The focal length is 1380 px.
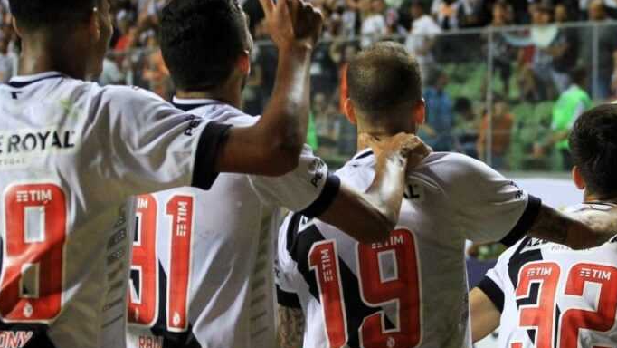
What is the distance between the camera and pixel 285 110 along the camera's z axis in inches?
126

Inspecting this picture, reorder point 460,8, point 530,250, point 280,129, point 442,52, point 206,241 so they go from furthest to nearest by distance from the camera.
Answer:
point 460,8, point 442,52, point 530,250, point 206,241, point 280,129

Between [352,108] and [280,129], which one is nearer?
[280,129]

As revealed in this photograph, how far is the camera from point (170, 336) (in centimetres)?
382

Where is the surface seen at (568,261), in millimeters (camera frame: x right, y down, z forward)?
(841, 282, 4431)

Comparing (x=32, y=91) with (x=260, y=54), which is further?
(x=260, y=54)

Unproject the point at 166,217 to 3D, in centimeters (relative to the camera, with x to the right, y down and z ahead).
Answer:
(-40, 13, 393)

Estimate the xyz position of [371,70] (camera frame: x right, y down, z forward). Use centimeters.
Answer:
(19, -32, 420)

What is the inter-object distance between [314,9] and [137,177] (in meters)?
0.62

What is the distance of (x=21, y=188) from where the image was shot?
3.29 m

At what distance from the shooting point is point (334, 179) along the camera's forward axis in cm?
354

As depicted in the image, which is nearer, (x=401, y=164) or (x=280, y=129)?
(x=280, y=129)

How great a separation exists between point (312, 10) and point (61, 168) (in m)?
0.74

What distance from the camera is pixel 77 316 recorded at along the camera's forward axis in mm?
3262

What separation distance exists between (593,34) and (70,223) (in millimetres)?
11443

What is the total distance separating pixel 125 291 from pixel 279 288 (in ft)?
2.94

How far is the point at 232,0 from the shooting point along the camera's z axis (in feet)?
13.2

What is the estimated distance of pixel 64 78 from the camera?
3.43 metres

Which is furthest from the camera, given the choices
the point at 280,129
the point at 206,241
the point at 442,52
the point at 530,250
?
the point at 442,52

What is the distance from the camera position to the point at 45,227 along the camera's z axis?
3262mm

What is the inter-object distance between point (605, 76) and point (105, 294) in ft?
36.6

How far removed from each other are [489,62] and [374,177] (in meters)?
11.0

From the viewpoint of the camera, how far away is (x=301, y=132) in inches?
127
